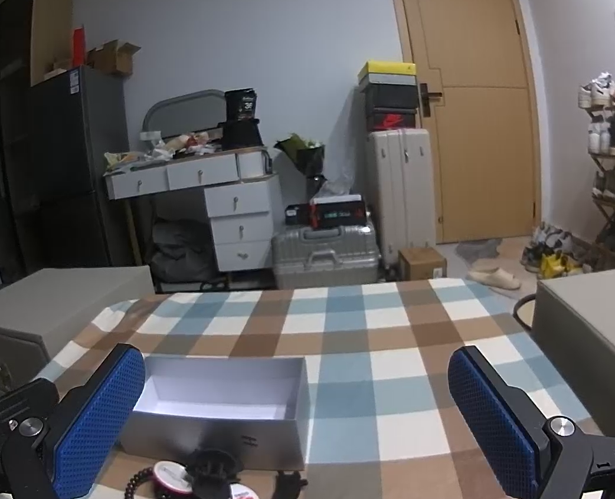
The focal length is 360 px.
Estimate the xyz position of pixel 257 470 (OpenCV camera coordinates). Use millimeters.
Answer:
(-43, 195, 277)

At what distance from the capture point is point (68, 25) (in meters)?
1.937

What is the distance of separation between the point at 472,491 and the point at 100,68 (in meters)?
2.659

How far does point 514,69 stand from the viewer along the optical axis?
1868mm

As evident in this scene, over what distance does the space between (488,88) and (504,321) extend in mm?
2035

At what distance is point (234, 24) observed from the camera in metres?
1.953

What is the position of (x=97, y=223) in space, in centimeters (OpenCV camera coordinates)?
(-122.4, -14.5, 186.8)

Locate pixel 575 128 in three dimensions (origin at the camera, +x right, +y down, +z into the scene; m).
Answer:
(1.575, -0.696, 1.617)

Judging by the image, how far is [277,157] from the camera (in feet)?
6.948

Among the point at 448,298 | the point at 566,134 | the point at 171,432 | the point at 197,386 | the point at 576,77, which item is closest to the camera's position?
the point at 171,432

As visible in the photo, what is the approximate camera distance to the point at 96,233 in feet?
6.200

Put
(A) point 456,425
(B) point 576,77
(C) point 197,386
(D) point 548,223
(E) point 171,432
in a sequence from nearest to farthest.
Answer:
(E) point 171,432, (A) point 456,425, (C) point 197,386, (B) point 576,77, (D) point 548,223

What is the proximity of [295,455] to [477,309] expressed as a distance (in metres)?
0.375

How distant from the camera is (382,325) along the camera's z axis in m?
0.518

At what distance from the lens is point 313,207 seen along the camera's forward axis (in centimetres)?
156.2

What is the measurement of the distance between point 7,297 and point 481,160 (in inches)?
94.51

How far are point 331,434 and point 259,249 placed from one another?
1593 millimetres

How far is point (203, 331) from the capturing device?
0.552 m

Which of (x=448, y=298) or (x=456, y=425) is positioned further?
(x=448, y=298)

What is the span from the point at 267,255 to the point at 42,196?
154.1 cm

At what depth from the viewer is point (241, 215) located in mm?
1830

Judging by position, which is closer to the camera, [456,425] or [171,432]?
[171,432]

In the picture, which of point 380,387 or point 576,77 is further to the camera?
point 576,77
